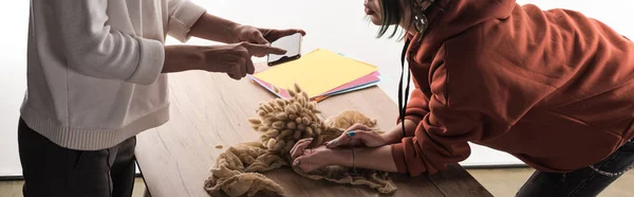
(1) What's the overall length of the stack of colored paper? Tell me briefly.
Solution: It comes to about 1.1 feet.
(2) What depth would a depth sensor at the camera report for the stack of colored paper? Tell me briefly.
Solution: It's 9.3 feet away.
